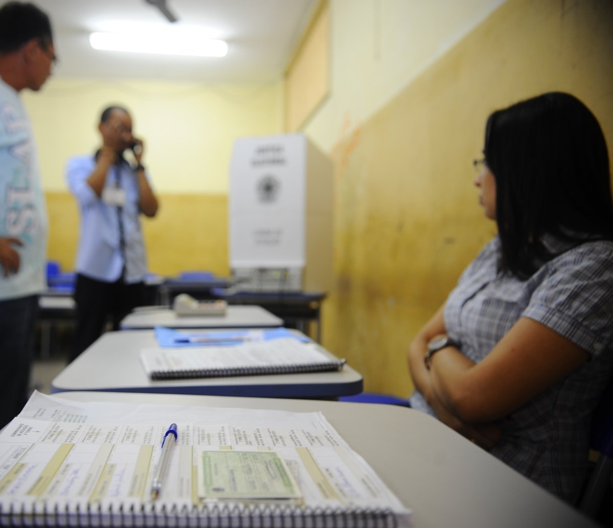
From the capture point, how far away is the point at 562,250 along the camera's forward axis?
1017mm

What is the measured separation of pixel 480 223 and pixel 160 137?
492 cm

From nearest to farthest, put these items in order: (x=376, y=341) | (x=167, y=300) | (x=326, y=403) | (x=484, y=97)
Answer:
(x=326, y=403)
(x=484, y=97)
(x=376, y=341)
(x=167, y=300)

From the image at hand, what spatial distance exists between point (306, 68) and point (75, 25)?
6.92 ft

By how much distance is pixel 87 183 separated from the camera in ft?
7.92

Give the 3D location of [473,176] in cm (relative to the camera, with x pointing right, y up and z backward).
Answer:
(59, 31, -180)

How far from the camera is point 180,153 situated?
19.4ft

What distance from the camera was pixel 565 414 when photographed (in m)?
0.98

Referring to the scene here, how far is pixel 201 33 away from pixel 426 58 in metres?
3.17

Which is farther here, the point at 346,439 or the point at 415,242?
the point at 415,242

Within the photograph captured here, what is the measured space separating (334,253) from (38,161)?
2.33 m

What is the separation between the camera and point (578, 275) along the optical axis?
93 cm

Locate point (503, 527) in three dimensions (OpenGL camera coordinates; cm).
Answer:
(17, -23, -43)

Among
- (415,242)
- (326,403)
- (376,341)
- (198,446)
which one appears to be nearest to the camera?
(198,446)

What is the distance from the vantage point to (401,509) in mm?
425

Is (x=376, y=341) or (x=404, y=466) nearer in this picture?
(x=404, y=466)

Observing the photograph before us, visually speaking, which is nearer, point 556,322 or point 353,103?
point 556,322

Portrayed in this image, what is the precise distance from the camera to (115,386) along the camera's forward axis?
844mm

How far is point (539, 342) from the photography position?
0.92m

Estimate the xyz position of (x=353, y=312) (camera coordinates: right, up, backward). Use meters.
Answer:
(0.31, -0.32, -3.34)

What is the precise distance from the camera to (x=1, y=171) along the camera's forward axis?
1.60m

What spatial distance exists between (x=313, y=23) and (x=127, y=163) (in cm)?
255

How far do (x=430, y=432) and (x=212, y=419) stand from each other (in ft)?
0.94
